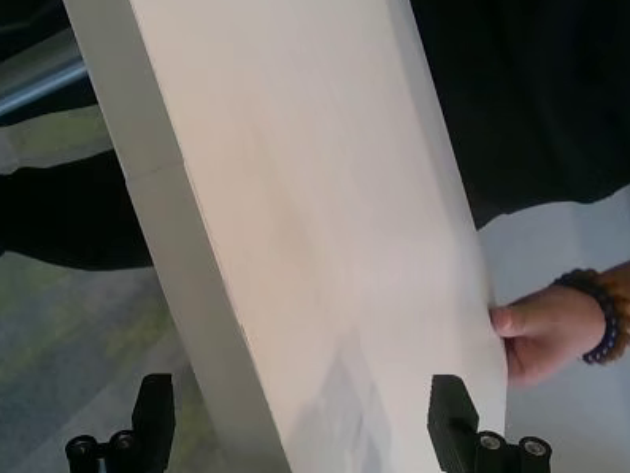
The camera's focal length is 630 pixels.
How much more distant than the spot at (264, 457) is the spot at (514, 246)?
It's 1204 mm farther away.
Need depth of the spot at (40, 461) from the camera.
I'd estimate 984 mm.
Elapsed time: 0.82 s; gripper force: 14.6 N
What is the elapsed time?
0.82 s
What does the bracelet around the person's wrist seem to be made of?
Beads
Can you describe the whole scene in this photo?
A long, pale, flat-sided object runs from the top of the view to the bottom, with a person's hand touching its right side. Dark fabric or dark shapes appear on both sides, and two black gripper fingers poke in at the bottom. The floor at the left looks grey with yellowish-green patches.
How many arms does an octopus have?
An octopus has eight arms.
Quick one: depth of the spot at (291, 157)?
Close to 179 mm.
Which is further into the scene, the spot at (8, 288) or the spot at (315, 394)?
The spot at (8, 288) is deeper.
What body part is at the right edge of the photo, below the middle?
A person's hand
